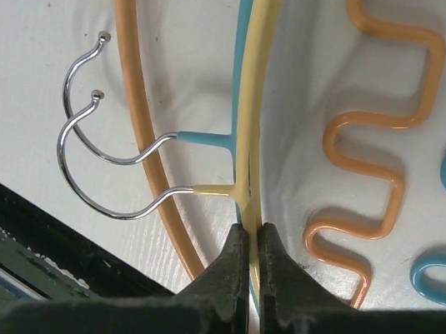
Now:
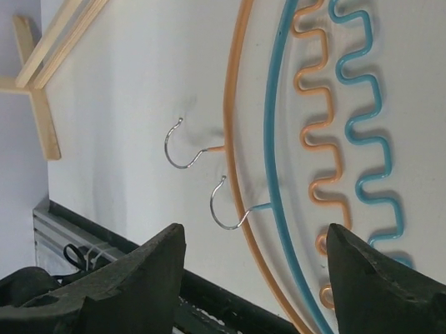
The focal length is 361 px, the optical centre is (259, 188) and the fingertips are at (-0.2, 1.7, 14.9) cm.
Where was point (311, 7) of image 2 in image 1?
out of view
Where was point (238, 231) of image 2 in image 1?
[135, 166]
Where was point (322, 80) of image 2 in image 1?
out of view
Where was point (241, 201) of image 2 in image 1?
[146, 113]
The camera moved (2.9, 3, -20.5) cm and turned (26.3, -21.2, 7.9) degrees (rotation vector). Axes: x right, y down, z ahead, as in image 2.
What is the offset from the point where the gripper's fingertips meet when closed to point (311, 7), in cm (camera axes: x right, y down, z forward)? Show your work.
Match in image 1: out of view, so can't triangulate
Estimated depth ≈ 28.4 cm
Right of the camera ≈ 4.1 cm
Down from the camera ≈ -14.4 cm
From the fingertips = (right, down, depth) − fingertips = (4.1, -14.4, 28.4) − (-0.2, 1.7, 14.9) = (4.3, -16.1, 13.5) cm
Between the fingers? no
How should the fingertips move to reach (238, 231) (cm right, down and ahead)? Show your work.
Match in image 1: (135, 166)
Lens distortion: small
With the camera's turn undone = (135, 166) rotated by (-26.3, 21.2, -7.9) degrees = (281, 347)
Parallax in y = 347 − 231 = 116 px
Pixels from centre = 347 − 188 = 159 px
Depth = (focal length × move down − pixels from centre × move ahead) / parallax = (361 × 3 − 159 × (-20.5)) / 116 = (1083 − (-3259.5)) / 116 = 4342.5 / 116 = 37.4 cm
Right of the camera = (x − centre x) × depth / focal length = (238 − 259) × 37.4 / 361 = -2.2 cm
Down from the camera = (y − centre y) × depth / focal length = (231 − 188) × 37.4 / 361 = 4.5 cm
From the fingertips = (right, down, depth) − fingertips = (-2.2, 4.5, 37.4) − (-0.2, 1.7, 14.9) = (-2.0, 2.8, 22.5) cm
Between the fingers? no
